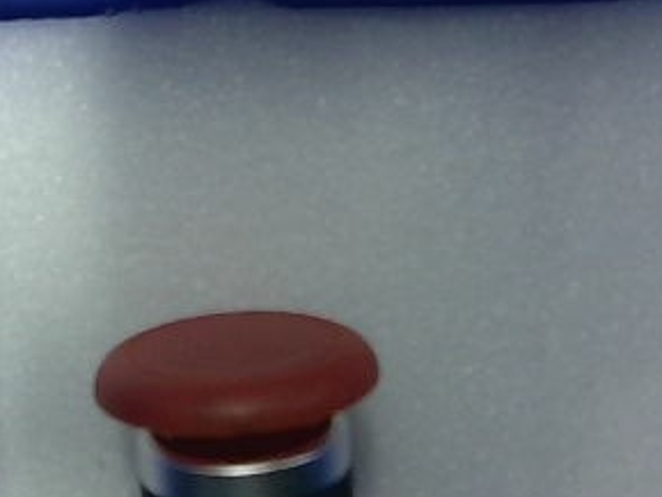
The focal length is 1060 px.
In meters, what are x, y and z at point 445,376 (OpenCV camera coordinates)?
(0.018, 0.020, 0.174)

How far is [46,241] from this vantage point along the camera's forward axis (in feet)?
0.531

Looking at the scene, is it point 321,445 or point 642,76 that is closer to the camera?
point 321,445

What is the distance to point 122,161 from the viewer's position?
0.162 meters

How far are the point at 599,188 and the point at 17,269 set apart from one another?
0.092 m

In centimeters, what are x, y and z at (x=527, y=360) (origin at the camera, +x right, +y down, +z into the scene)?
(3.1, 1.8, 17.6)

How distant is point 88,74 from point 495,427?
0.086 meters

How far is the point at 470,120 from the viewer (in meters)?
0.169

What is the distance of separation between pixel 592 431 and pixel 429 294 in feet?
0.115

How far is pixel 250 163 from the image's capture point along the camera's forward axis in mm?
165

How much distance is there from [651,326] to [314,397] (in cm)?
6.1

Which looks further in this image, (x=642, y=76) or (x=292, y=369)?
(x=642, y=76)

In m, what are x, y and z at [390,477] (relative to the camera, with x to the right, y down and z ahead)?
(0.009, 0.037, 0.175)

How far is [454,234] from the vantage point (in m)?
0.171

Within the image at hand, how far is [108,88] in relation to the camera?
0.160m

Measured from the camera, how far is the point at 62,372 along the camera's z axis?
0.165 meters

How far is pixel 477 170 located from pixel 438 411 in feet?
0.127

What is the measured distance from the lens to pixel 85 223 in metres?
0.162

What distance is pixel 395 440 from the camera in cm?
17.4

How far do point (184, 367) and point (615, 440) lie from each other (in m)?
0.074
